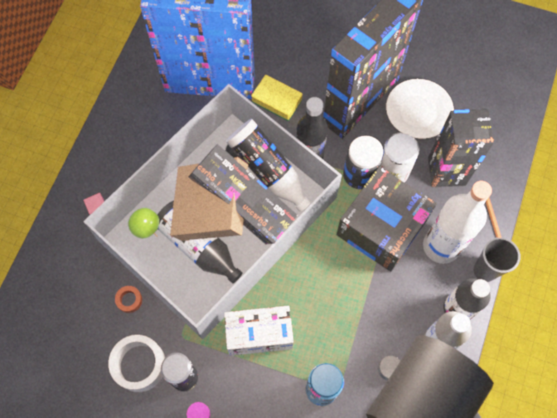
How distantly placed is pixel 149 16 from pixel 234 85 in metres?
0.273

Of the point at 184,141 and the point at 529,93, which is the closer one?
the point at 184,141

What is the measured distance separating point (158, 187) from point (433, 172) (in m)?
0.572

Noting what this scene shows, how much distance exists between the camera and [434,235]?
135.6 centimetres

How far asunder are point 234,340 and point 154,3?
2.070 ft

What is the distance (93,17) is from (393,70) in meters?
1.533

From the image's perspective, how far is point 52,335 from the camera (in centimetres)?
138.6

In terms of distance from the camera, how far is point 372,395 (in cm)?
134.9

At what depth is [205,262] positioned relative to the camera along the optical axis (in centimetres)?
137.1

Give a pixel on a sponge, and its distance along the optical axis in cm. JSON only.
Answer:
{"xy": [277, 98], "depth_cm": 153.7}

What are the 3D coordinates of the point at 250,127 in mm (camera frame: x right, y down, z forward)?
(-54, -160, 1390)

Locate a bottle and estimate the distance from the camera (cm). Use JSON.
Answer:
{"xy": [313, 128], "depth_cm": 135.2}

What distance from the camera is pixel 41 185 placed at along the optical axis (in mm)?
2400

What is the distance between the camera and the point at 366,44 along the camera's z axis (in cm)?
128.2

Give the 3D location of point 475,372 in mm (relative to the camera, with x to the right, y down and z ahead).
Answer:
(167, 139, 610)

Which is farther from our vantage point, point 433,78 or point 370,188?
point 433,78

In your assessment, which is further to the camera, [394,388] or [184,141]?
[184,141]

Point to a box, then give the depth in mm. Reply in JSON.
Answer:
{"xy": [202, 45], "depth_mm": 1388}

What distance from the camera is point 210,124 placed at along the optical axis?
1500 millimetres

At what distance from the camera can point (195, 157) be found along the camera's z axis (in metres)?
1.516
